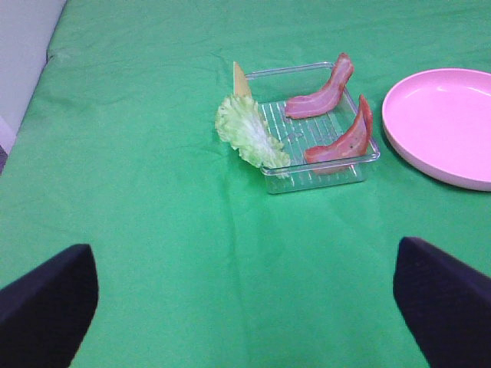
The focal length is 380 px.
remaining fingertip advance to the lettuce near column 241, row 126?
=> roughly 32.4 cm
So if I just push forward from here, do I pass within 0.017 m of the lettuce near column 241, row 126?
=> nope
